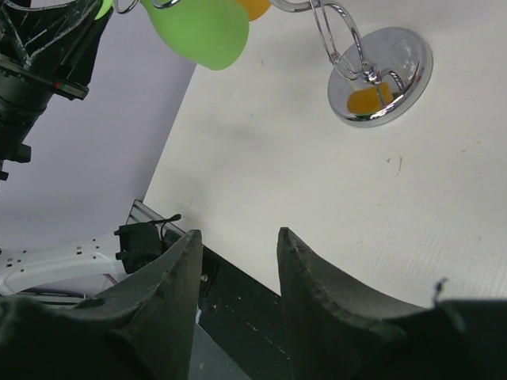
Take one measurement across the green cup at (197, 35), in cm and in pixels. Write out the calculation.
Actual size ≈ 9.6 cm
Opposite edges: (159, 35), (247, 35)
Apparent size = 247 - 159 = 88 px
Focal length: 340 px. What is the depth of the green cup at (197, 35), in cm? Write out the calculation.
Depth = focal length · actual size / apparent size = 340 · 9.6 / 88 = 37.1 cm
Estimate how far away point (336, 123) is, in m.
0.525
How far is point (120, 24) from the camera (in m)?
0.790
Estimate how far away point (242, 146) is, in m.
0.671
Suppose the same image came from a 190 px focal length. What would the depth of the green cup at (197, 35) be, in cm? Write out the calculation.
Depth = focal length · actual size / apparent size = 190 · 9.6 / 88 = 20.7 cm
